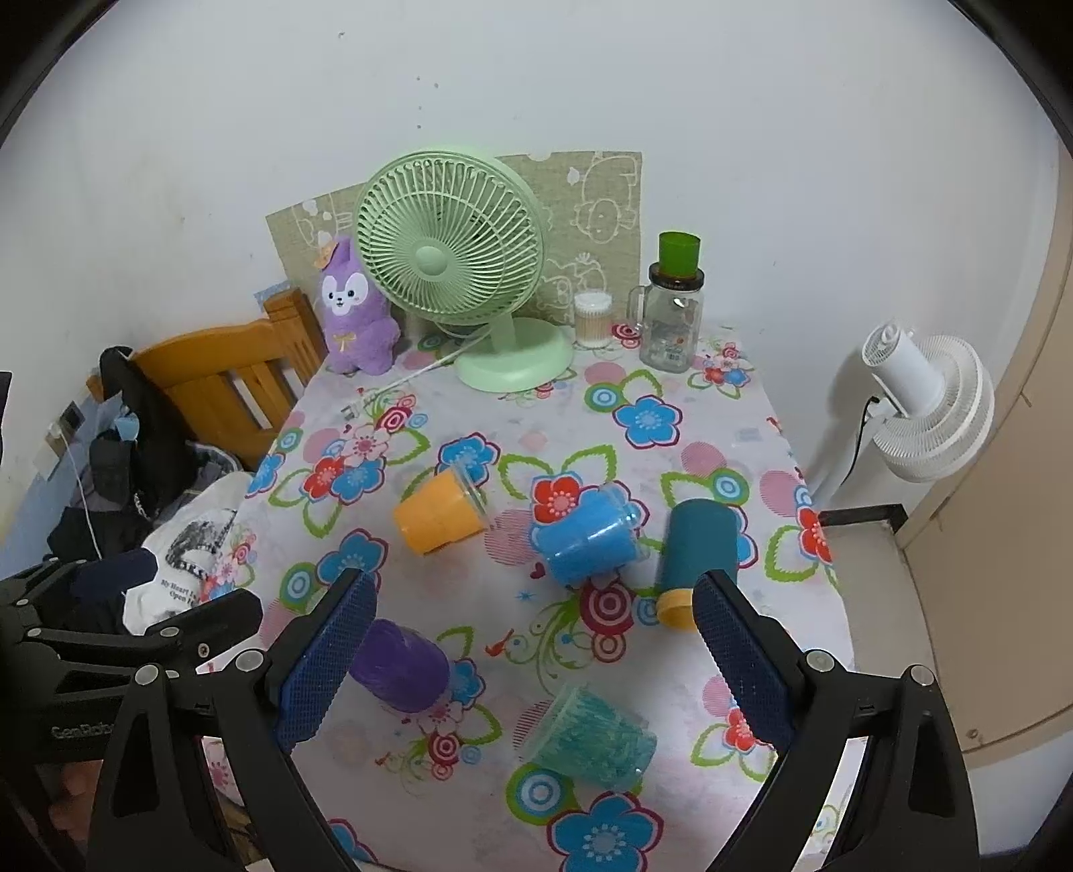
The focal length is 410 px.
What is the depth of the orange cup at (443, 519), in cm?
38.5
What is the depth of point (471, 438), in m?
0.503
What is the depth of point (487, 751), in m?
0.269
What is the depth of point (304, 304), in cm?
61.8
